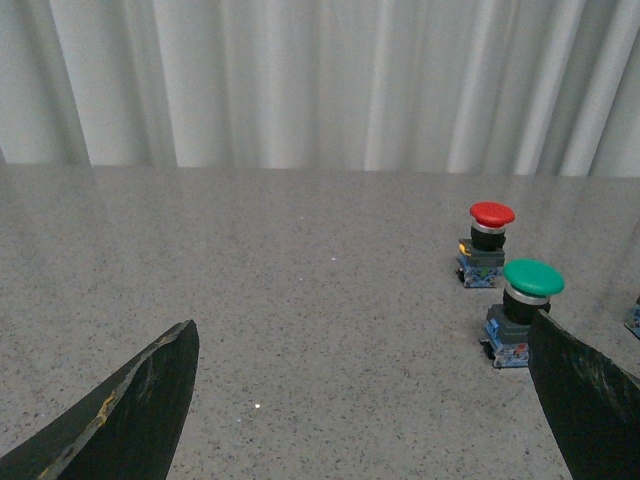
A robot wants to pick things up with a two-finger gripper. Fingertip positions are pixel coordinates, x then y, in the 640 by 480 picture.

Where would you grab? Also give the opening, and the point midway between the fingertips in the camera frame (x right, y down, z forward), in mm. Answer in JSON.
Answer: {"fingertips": [[479, 295], [569, 324]], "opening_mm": 60, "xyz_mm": [143, 45, 280]}

